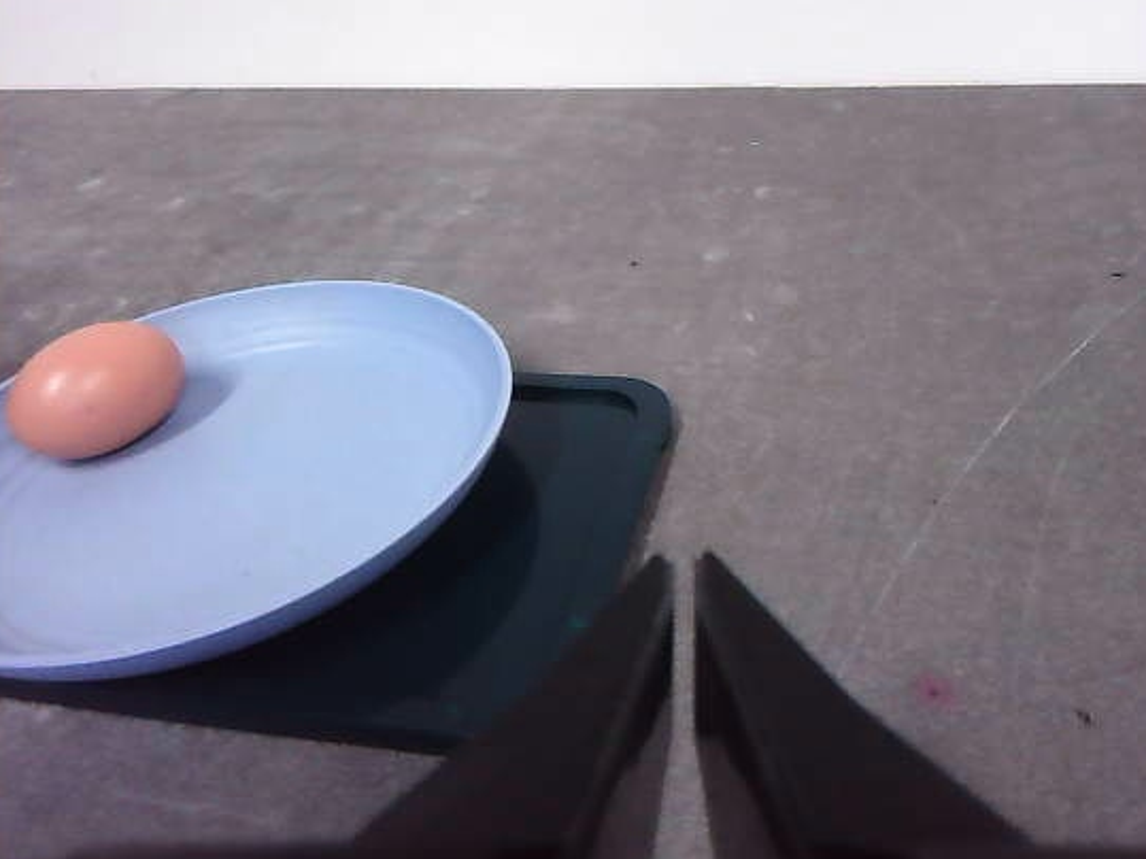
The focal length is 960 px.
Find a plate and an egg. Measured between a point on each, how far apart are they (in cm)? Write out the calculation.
Plate: at (336, 417), depth ≈ 35.9 cm
Egg: at (105, 381), depth ≈ 33.3 cm
Offset across the image ≈ 7.2 cm
Depth offset = 35.9 - 33.3 = 2.6 cm
Straight-line distance = √(offset across the image² + depth offset²) = √(7.2² + 2.6²) = 7.7 cm
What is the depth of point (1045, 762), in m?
0.236
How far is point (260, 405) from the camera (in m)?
0.370
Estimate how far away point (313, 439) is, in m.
0.350
